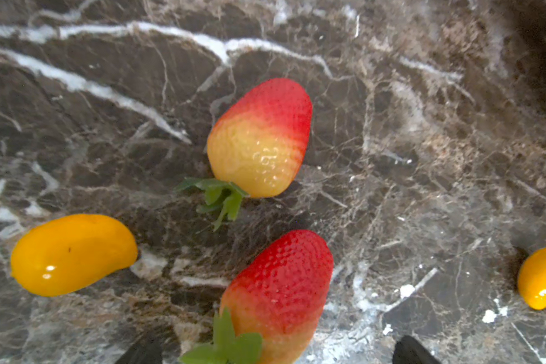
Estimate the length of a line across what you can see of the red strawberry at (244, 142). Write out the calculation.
Physical size ~ 3.8 cm
Opposite edges: (221, 117), (286, 187)
Size in the image = sqrt((286 - 221)**2 + (187 - 117)**2) = 96 px
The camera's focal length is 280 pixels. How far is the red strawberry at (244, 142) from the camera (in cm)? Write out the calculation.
Depth = focal length * physical size / size in the image = 280 * 3.8 / 96 = 11.1 cm
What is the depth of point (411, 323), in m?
0.159
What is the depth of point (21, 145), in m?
0.116
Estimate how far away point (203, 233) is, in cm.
13.2
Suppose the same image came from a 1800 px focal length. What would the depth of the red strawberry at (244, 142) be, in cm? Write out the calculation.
Depth = focal length * physical size / size in the image = 1800 * 3.8 / 96 = 71.2 cm
